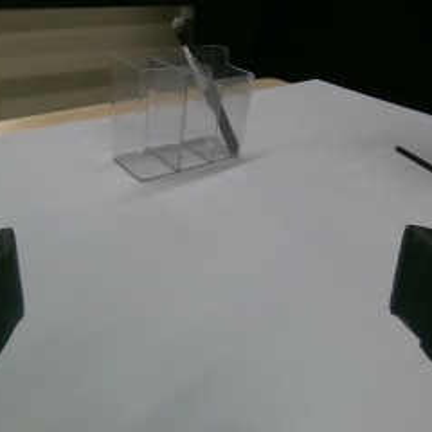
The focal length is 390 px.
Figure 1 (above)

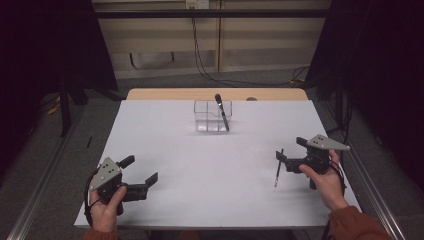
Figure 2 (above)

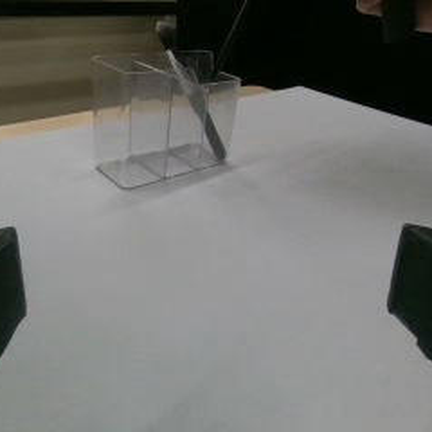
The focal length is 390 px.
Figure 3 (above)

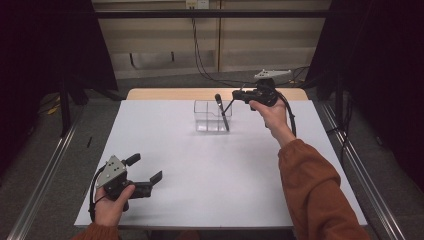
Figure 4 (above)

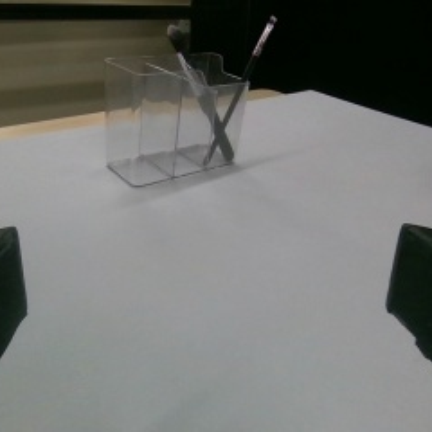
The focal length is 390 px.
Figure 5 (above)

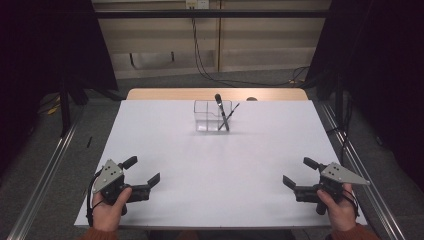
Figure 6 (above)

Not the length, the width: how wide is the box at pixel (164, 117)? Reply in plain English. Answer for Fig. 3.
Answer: Roughly 13.4 centimetres.
